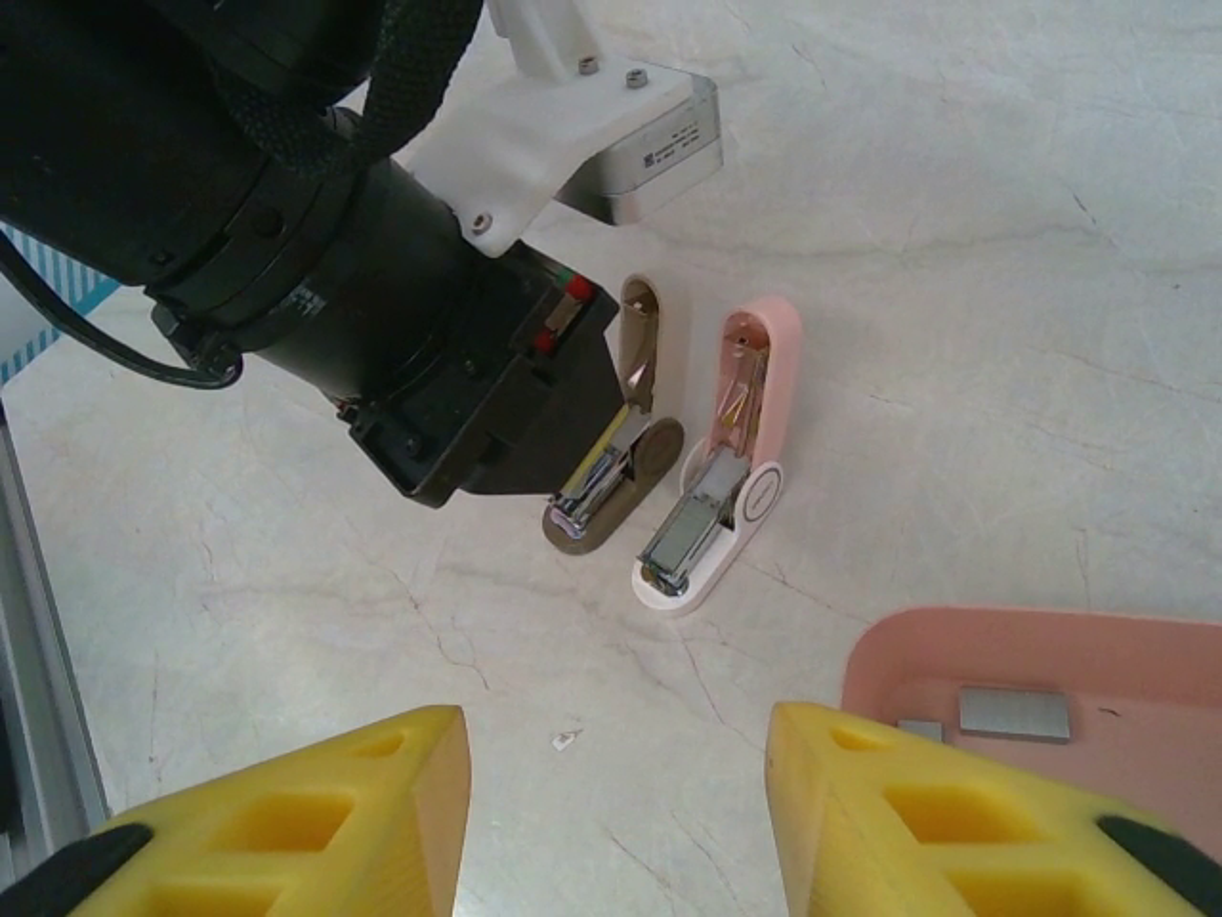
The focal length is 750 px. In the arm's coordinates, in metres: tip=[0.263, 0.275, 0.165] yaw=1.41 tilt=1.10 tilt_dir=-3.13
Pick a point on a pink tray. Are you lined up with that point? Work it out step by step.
Pink tray: pixel (1138, 679)
Where the gripper would land if lowered vertically: (788, 877)
Gap right in the picture ≈ 0.098 m
Gap up in the picture ≈ 0.040 m
Picture right, in the arm's axes = (cos(yaw), sin(yaw)) = (cos(1.41), sin(1.41)) = (0.160, 0.987)
Picture up, in the arm's axes = (-sin(yaw), cos(yaw)) = (-0.987, 0.160)
Move = gap right × picture right + gap up × picture up = 0.098 × (0.160, 0.987) + 0.040 × (-0.987, 0.160) = (-0.024, 0.103) m
Target = tip + move = (0.263, 0.275) + (-0.024, 0.103) = (0.239, 0.378) m
Distance to move = √((-0.024)² + 0.103²) = 0.106 m
Lined up (within 0.02 m)? 0.106 ≥ 0.02, so no
